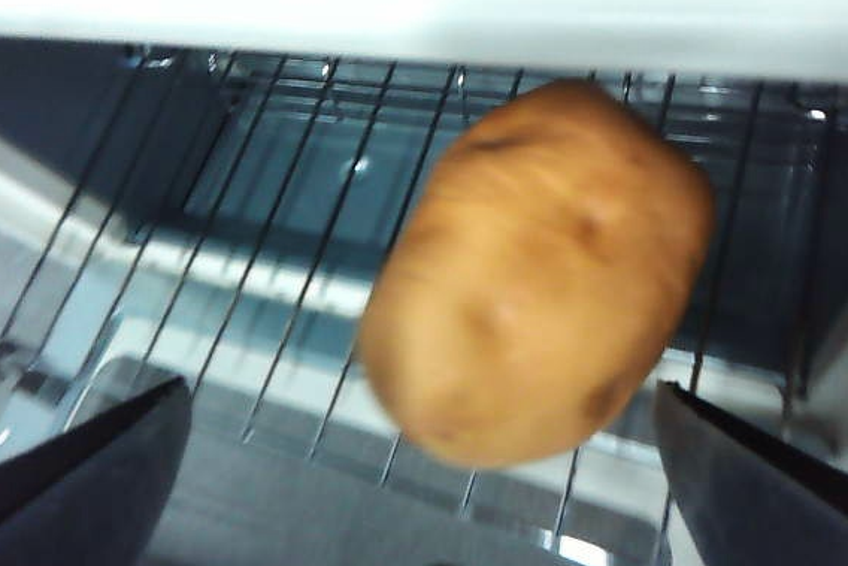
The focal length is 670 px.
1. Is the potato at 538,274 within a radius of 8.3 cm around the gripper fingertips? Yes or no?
Yes
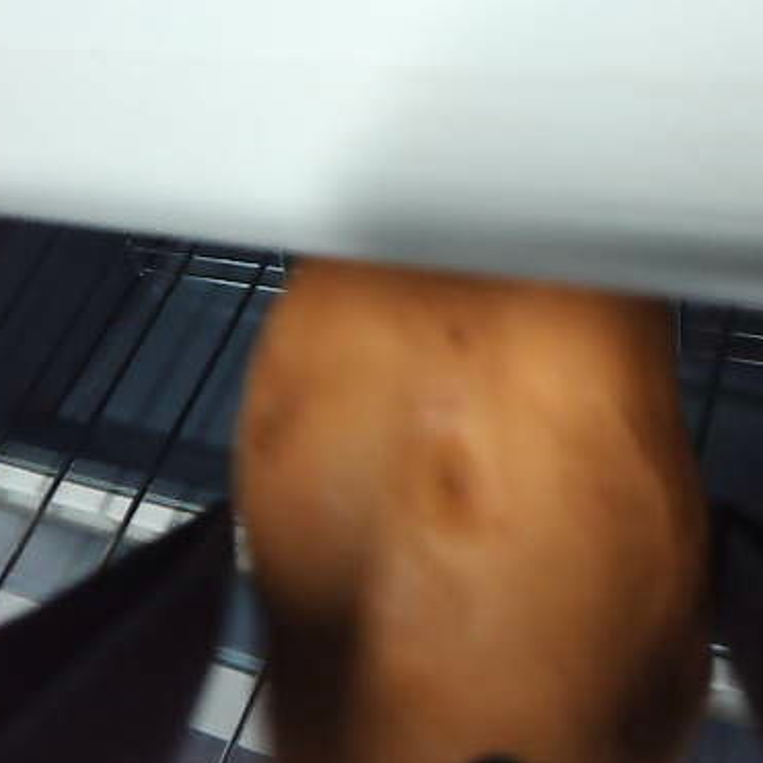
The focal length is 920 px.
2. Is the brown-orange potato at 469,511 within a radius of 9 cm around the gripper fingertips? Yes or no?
Yes
